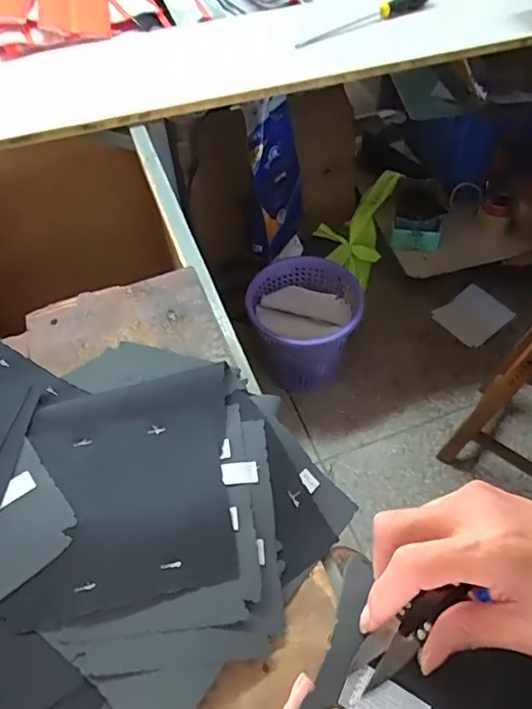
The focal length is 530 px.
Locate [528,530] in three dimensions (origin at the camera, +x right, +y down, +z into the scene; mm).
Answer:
(117, 78, 234)

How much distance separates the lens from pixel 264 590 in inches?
16.86

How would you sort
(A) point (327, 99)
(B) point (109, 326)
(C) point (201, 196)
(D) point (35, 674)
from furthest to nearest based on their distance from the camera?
(C) point (201, 196)
(A) point (327, 99)
(B) point (109, 326)
(D) point (35, 674)

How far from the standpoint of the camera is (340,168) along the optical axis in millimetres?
1720

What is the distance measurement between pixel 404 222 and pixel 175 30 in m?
0.785

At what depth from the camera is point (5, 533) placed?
0.442m

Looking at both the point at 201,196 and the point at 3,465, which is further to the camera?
the point at 201,196

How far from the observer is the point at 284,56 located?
140.3 cm

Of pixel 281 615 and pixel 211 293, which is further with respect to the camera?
pixel 211 293

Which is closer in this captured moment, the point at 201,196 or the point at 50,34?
the point at 50,34

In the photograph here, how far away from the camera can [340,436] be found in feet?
4.780

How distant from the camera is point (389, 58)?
135.0 cm

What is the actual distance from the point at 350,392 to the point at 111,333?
3.328 feet

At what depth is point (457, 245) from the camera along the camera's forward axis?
1539 mm

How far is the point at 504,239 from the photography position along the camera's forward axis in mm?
1492

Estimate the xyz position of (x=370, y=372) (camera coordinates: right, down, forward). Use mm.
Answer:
(312, 53, 1570)

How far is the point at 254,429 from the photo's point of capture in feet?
1.663

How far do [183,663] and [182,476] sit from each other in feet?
0.481

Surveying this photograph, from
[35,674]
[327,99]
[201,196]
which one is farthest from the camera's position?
[201,196]

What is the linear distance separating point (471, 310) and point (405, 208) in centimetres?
38.6

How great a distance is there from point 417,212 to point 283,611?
1500mm

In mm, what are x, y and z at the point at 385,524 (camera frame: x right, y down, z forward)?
(56, 80, 248)

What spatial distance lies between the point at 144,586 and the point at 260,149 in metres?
1.067
